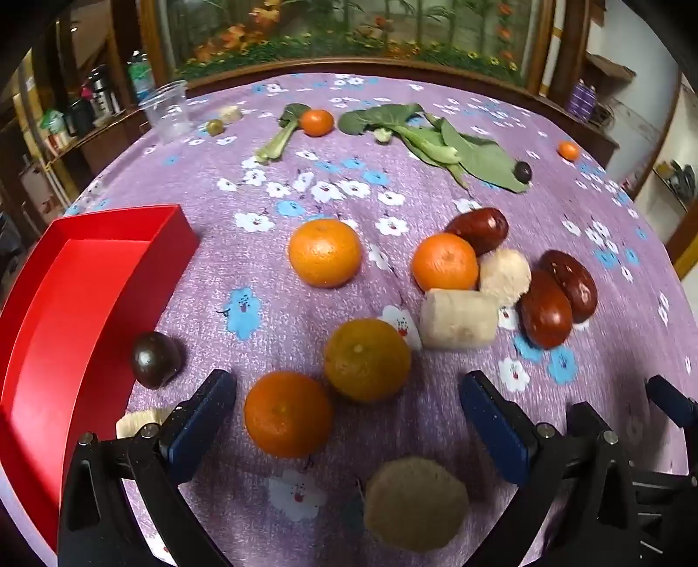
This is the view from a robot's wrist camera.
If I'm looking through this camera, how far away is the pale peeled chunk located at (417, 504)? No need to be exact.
Maybe 6cm.
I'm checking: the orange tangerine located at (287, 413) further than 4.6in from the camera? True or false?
False.
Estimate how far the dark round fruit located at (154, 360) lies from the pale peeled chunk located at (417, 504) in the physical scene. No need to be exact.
Roughly 12cm in a straight line.
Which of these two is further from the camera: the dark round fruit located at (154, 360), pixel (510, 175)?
Pixel (510, 175) sits farther back.
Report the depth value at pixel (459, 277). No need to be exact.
Maybe 12cm.
